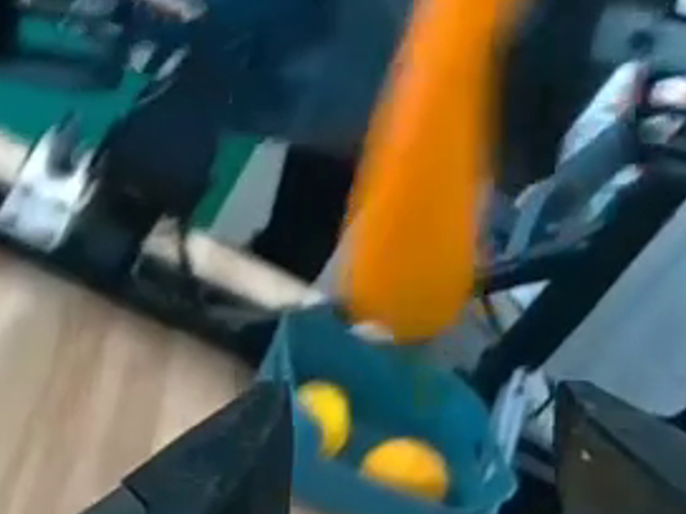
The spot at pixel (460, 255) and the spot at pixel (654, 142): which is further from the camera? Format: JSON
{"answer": "spot at pixel (654, 142)"}
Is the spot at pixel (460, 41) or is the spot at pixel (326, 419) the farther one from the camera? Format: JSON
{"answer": "spot at pixel (326, 419)"}
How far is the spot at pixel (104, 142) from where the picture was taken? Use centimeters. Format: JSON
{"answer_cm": 61.9}
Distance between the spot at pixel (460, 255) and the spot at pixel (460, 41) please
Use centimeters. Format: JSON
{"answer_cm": 2.4}
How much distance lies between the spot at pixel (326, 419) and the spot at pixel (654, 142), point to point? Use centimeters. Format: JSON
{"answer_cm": 45.4}
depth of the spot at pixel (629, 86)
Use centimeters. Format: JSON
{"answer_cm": 18.4}
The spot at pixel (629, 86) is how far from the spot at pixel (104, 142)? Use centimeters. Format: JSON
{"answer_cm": 50.0}
